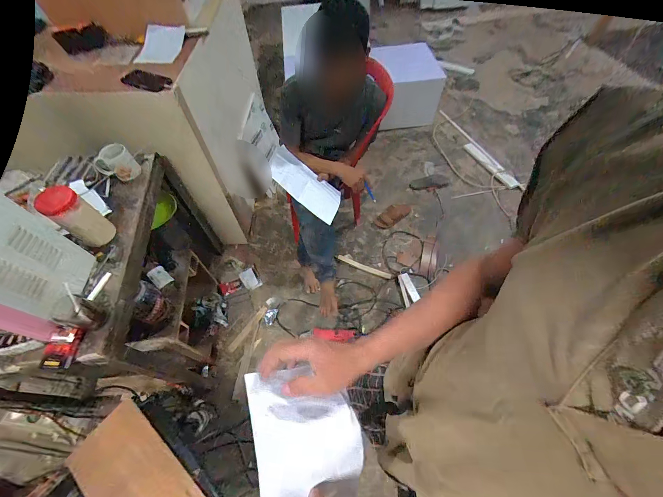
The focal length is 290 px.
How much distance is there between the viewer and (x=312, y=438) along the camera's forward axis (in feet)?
1.277

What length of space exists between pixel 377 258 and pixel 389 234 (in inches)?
7.12

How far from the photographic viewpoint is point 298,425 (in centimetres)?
38.9

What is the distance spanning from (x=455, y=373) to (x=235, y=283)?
4.618 feet

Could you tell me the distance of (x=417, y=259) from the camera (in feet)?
5.361

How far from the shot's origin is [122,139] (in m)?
1.320

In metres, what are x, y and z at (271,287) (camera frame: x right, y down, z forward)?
(-0.327, 0.216, 1.565)

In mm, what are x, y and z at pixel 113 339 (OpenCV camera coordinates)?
(-580, 244, 760)

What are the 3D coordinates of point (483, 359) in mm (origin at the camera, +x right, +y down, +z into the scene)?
(139, 101, 261)

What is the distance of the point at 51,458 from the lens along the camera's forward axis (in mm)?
1185

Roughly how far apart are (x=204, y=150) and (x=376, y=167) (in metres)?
1.126

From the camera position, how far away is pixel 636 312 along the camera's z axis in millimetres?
150

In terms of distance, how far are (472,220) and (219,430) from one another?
1.722 meters

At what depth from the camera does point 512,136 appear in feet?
7.420

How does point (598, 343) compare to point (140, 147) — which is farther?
point (140, 147)

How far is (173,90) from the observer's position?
96.3 cm

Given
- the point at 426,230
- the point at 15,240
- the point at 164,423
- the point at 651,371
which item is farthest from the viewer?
the point at 426,230

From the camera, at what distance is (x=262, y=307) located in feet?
4.903

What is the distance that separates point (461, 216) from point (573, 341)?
1.727m

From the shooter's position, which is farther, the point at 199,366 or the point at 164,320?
the point at 199,366

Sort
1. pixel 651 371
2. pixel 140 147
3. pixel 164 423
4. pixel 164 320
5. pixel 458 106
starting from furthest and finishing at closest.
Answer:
pixel 458 106
pixel 140 147
pixel 164 423
pixel 164 320
pixel 651 371

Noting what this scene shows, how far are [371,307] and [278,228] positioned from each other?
824 mm

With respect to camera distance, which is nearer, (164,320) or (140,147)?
(164,320)
